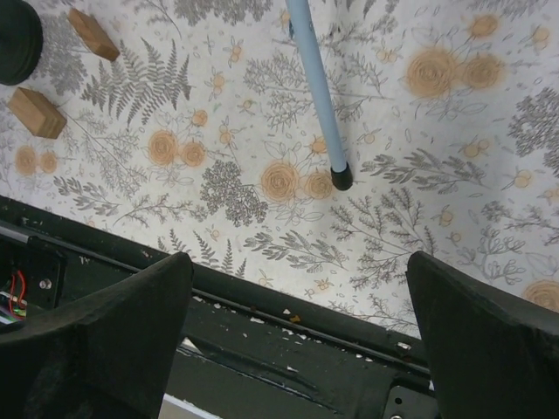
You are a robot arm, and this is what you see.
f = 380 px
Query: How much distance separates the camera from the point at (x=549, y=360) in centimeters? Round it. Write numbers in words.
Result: six centimetres
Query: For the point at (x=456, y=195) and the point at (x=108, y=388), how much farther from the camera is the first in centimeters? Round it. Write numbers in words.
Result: twenty-three centimetres
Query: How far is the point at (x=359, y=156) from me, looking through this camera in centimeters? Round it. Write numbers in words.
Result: thirty-five centimetres
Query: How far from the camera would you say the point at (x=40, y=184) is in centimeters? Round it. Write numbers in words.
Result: fifty centimetres
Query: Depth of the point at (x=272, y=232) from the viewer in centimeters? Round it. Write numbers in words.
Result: thirty-nine centimetres
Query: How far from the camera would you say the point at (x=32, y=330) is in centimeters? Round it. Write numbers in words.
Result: eight centimetres
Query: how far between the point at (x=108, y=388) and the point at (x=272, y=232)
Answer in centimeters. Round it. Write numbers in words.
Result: thirty centimetres
